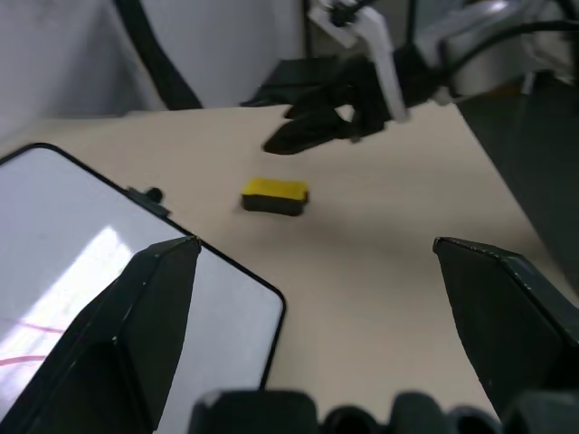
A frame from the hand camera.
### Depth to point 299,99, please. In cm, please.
It's 34.3 cm away.

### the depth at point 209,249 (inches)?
That's 9.6 in.

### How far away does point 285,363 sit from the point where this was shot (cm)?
It's about 24.6 cm away.

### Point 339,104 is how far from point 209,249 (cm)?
Just about 17.0 cm.

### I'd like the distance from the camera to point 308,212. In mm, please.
Close to 384 mm.

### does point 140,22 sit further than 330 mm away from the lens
Yes

